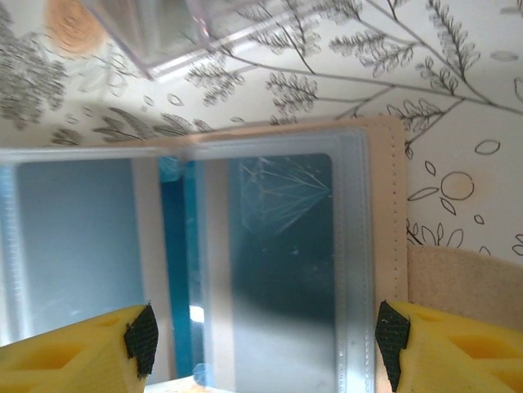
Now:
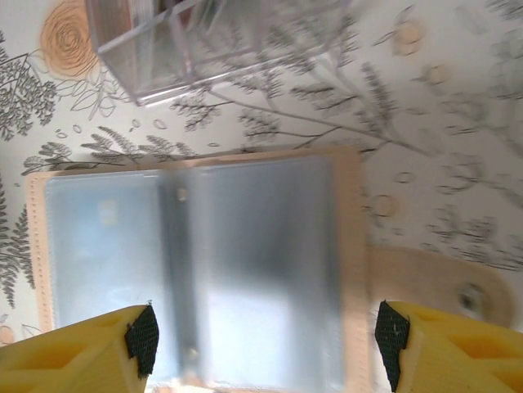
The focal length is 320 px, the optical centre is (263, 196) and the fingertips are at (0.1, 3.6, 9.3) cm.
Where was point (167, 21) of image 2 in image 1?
out of view
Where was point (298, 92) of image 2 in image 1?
[340, 45]
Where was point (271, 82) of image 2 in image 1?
[306, 35]
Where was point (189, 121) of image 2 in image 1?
[208, 93]
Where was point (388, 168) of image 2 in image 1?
[464, 135]
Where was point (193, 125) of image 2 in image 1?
[212, 98]
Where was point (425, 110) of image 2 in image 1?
[518, 52]
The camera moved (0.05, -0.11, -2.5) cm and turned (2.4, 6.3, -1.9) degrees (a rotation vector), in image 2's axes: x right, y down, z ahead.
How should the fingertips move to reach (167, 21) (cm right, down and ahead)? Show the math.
In image 1: out of view, so can't triangulate
Depth by eye ≈ 9.8 cm
Right of the camera = (x - centre x) · depth / focal length = (167 - 263) · 9.8 / 320 = -2.9 cm
Down from the camera = (y - centre y) · depth / focal length = (21 - 196) · 9.8 / 320 = -5.4 cm
From the fingertips = (right, down, depth) - fingertips = (-2.9, -5.4, 9.8) - (0.1, 3.6, 9.3) = (-3.0, -9.0, 0.5) cm
Would closing now pinch that exact spot? no
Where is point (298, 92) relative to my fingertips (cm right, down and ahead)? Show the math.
In image 1: (340, 45)
Lens distortion: small
With the camera's turn undone = (340, 45) rotated by (-2.4, -6.3, 1.9) degrees = (307, 66)
Shift in y = 66 - 92 = -26 px
Pixels from centre = 66 - 196 = -130 px
Depth = (focal length · move down - pixels from centre · move ahead) / shift = (320 · (-0.11) - (-130) · (-2.5)) / (-26) = (-35.2 - 325) / (-26) = -360.2 / (-26) = 13.9 cm
Right of the camera = (x - centre x) · depth / focal length = (298 - 263) · 13.9 / 320 = 1.5 cm
Down from the camera = (y - centre y) · depth / focal length = (92 - 196) · 13.9 / 320 = -4.5 cm
From the fingertips = (right, down, depth) - fingertips = (1.5, -4.5, 13.9) - (0.1, 3.6, 9.3) = (1.4, -8.1, 4.6) cm
Would closing now pinch that exact spot? no
